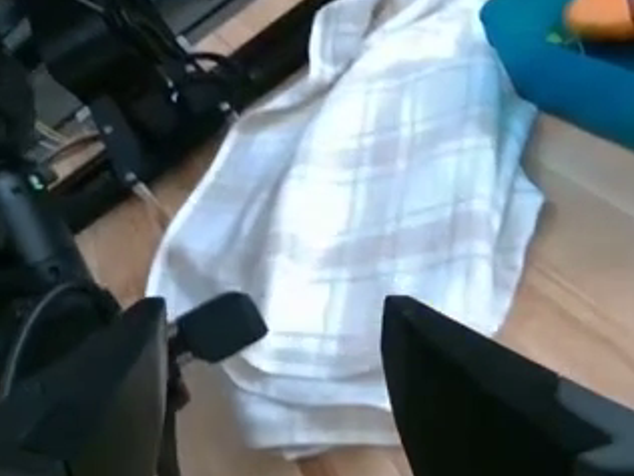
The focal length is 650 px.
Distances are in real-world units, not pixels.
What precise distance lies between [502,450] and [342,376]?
0.919 ft

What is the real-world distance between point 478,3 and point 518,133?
149 millimetres

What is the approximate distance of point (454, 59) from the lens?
0.460 metres

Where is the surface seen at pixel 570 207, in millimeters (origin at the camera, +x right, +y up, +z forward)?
(142, 18, 392)

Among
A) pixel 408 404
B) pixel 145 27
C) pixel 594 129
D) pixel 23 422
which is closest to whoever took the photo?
pixel 23 422

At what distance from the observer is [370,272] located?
0.390 m

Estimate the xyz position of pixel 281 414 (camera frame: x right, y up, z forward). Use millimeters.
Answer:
(-20, -94, 353)

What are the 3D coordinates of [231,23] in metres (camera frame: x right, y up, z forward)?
(-0.099, 0.248, 0.735)

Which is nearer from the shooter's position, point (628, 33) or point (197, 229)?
point (628, 33)

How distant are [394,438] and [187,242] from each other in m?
0.229

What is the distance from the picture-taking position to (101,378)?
73 millimetres

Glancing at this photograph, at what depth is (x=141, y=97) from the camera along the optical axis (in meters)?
0.564

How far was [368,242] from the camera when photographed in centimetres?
40.5

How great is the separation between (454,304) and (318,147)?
175 mm

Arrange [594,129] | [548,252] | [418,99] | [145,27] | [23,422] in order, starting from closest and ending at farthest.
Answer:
[23,422] < [548,252] < [594,129] < [418,99] < [145,27]

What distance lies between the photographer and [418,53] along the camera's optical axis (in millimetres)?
484

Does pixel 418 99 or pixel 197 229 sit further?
pixel 197 229

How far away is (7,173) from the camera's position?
29.0cm

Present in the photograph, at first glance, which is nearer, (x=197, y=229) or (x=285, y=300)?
(x=285, y=300)

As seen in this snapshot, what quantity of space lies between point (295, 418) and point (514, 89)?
0.258 m

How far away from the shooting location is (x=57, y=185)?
63.4 centimetres

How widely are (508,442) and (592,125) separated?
375 millimetres

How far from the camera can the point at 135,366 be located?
7.9 centimetres
